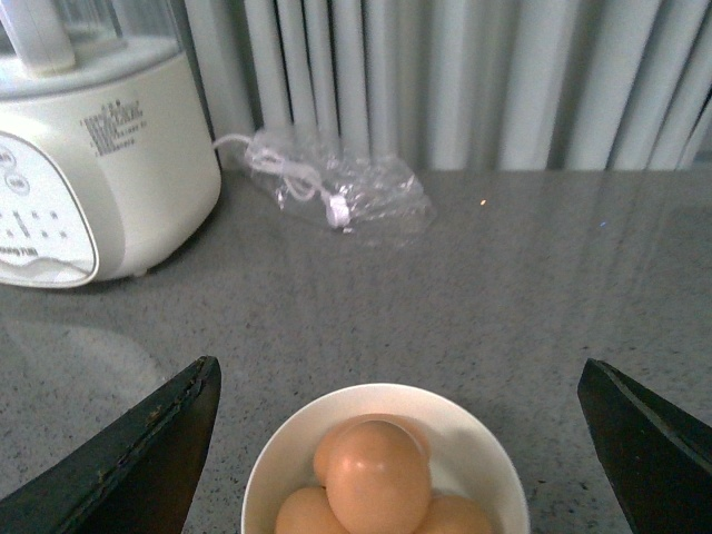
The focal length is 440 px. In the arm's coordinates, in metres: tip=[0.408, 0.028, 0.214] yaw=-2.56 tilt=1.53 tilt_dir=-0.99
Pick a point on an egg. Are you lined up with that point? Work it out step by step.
Egg: pixel (377, 473)
Where the gripper would land if it went straight down: below the image
Gap right in the image ≈ -0.007 m
Gap up in the image ≈ 0.025 m
Image right, in the arm's axes = (cos(yaw), sin(yaw)) = (cos(-2.56), sin(-2.56)) = (-0.836, -0.549)
Image up, in the arm's axes = (-sin(yaw), cos(yaw)) = (0.549, -0.836)
Move = gap right × image right + gap up × image up = -0.007 × (-0.836, -0.549) + 0.025 × (0.549, -0.836) = (0.020, -0.017) m
Target = tip + move = (0.408, 0.028) + (0.020, -0.017) = (0.428, 0.011) m
Distance to move = √(0.020² + (-0.017)²) = 0.026 m
Lined up (within 0.02 m)? 0.026 ≥ 0.02, so no
